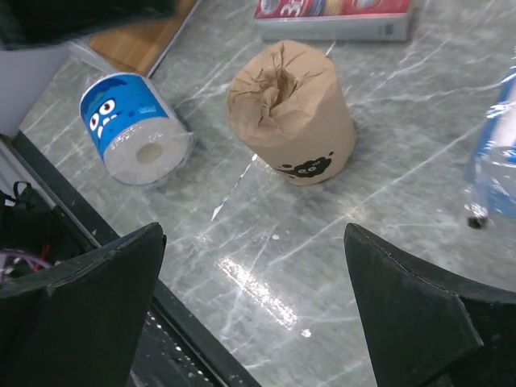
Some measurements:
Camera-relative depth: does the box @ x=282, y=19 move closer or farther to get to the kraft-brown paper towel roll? Closer
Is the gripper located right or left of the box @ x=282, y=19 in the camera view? Left
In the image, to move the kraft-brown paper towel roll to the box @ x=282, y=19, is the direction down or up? Up
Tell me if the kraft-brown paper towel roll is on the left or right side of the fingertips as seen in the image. Right
